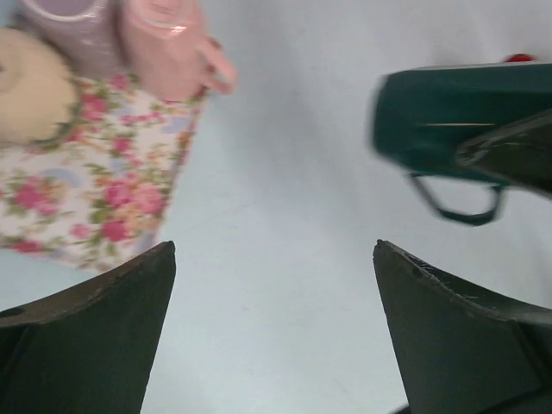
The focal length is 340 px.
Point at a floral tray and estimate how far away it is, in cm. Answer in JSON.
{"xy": [84, 198], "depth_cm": 36.3}
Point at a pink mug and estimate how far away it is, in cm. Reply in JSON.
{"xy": [175, 58], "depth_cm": 31.0}
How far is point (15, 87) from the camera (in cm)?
27.6
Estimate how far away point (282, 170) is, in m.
0.419
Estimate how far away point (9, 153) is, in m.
0.350
